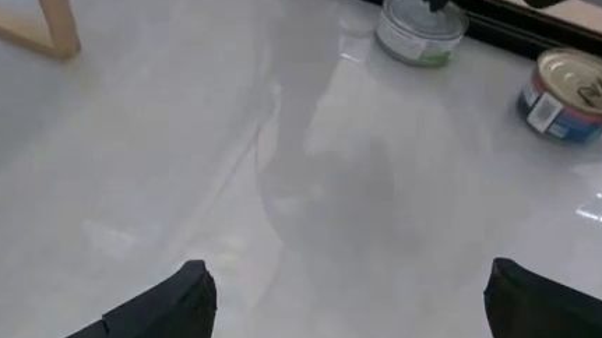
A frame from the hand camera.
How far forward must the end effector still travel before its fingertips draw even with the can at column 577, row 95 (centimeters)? 28.8
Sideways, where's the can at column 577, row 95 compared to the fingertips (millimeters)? 215 to the right
